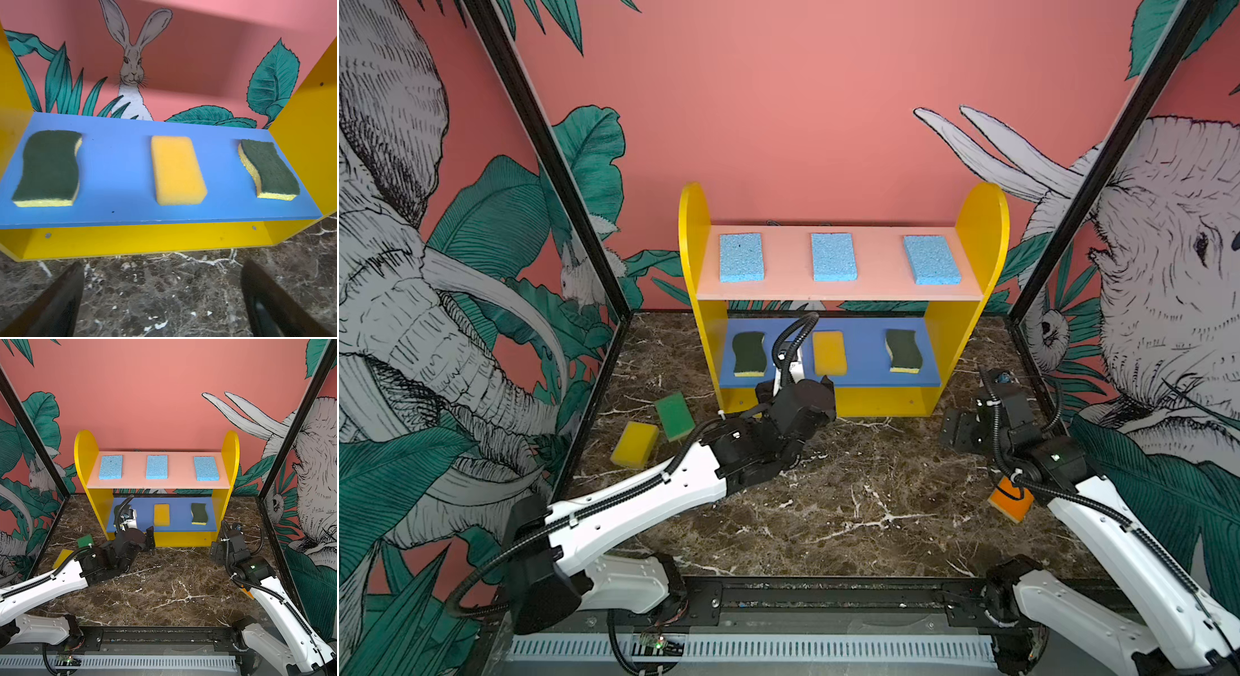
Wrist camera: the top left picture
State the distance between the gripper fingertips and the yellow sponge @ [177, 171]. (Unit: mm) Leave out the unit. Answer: 198
